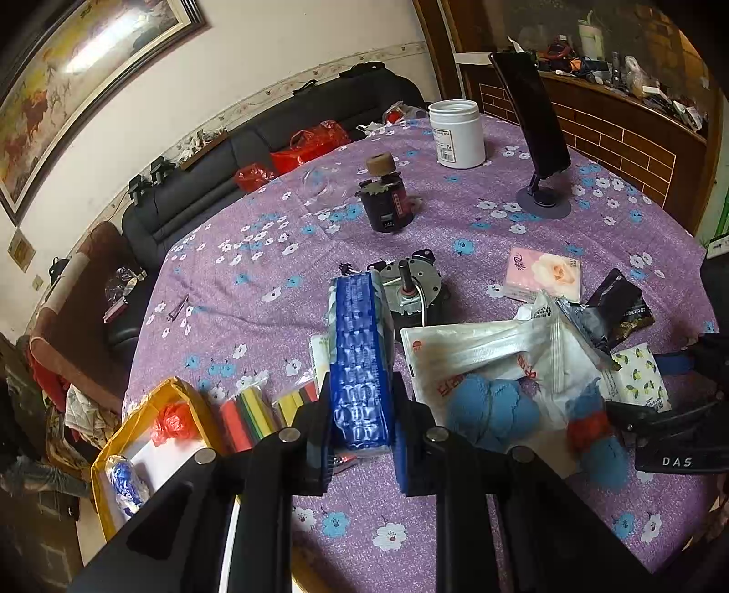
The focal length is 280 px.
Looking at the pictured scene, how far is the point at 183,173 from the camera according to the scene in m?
1.115

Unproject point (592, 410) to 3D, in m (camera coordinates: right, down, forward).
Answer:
(0.156, 0.071, 0.132)

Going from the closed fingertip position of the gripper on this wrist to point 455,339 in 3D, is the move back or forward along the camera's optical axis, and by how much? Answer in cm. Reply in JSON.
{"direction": "forward", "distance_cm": 4.4}

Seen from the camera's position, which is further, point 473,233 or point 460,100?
point 460,100

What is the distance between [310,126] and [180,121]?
0.793m

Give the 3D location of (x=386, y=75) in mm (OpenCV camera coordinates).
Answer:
(125, -1275, 1154)

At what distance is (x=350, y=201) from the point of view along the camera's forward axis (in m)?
0.426

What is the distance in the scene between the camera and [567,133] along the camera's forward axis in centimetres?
67.5

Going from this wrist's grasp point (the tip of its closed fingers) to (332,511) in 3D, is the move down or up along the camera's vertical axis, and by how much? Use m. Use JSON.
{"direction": "down", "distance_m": 0.125}

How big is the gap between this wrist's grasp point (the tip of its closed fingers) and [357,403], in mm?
40

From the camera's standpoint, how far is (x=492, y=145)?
419 millimetres

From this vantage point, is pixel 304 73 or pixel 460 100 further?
pixel 304 73

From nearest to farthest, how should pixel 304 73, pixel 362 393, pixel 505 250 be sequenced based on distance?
1. pixel 362 393
2. pixel 505 250
3. pixel 304 73

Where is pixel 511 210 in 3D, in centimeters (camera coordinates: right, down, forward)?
(19.4, -12.5, 31.4)

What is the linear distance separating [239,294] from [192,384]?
0.143 metres

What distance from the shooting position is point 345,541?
0.156 m

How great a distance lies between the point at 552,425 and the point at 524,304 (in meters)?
0.107

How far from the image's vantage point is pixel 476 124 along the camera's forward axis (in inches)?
13.51

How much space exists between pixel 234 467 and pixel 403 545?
0.531 ft

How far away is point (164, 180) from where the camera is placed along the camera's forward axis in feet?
3.715

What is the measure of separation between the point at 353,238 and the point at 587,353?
300 mm

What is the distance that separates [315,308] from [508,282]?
0.202m

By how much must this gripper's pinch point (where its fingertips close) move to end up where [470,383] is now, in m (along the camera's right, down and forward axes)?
(0.067, 0.013, 0.029)

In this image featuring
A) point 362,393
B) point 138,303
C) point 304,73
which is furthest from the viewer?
point 304,73

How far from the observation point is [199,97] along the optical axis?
1035mm

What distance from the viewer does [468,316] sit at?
24.6 cm
